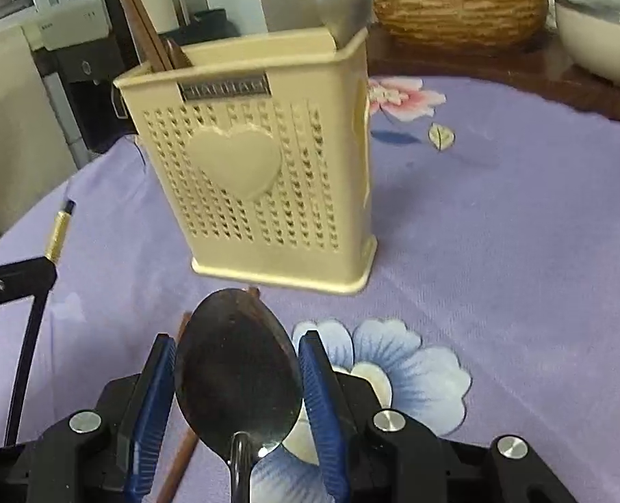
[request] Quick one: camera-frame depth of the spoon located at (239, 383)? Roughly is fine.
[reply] 11 cm.
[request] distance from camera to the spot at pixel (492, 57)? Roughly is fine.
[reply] 65 cm.
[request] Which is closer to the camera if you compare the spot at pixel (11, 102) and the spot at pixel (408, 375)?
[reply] The spot at pixel (408, 375).
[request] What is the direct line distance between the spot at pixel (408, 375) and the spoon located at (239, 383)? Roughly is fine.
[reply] 14 cm.
